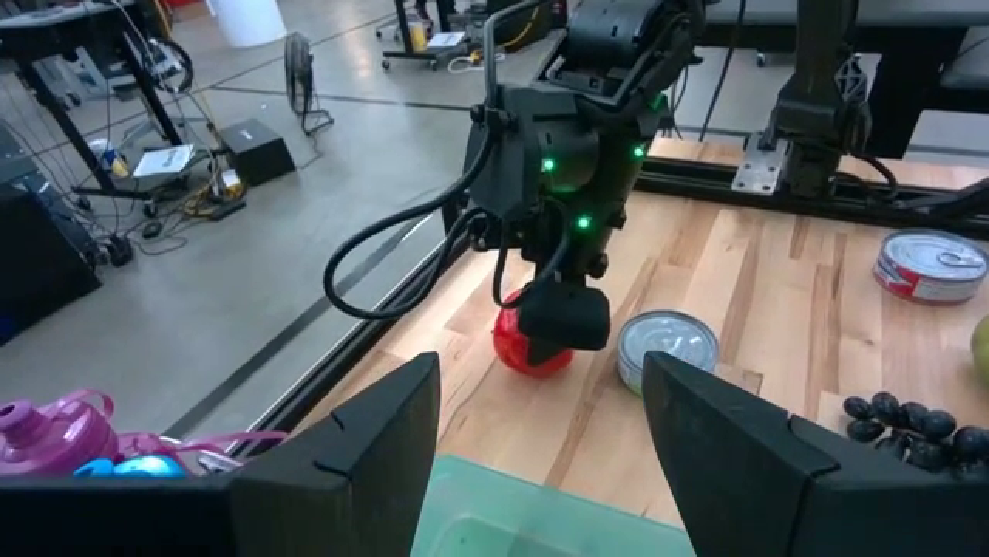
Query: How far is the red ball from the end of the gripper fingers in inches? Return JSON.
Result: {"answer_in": 13.0}
